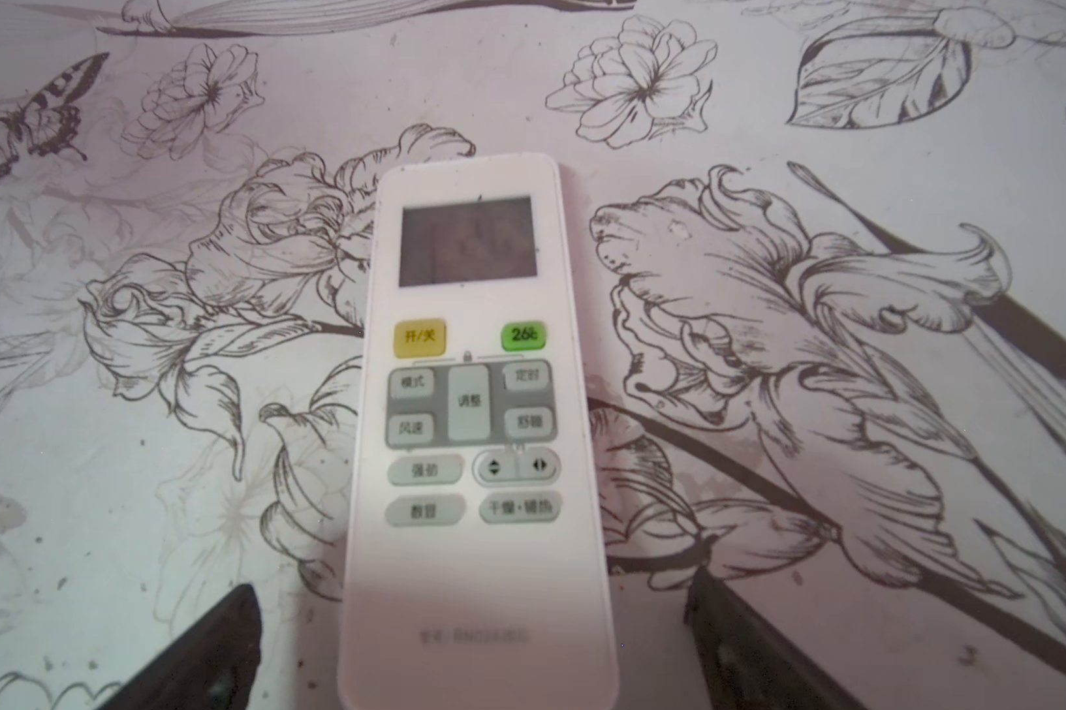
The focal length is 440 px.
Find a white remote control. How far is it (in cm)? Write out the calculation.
Location: (472, 417)
Edge pixels: (358, 441), (590, 441)
Span in pixels = 590 - 358 = 232 px
Physical span ≈ 5.4 cm
Depth = focal length · physical span / span in pixels = 440 · 5.4 / 232 = 10.2 cm
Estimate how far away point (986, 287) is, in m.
0.118
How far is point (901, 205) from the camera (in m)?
0.130
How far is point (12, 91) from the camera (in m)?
0.202
